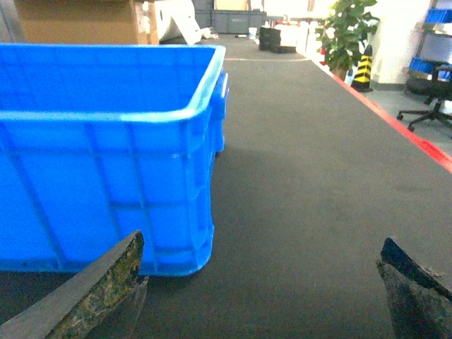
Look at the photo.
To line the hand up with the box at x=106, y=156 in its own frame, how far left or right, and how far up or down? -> Shift 101 millimetres left and 21 millimetres down.
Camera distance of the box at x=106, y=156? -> 206 millimetres or so.
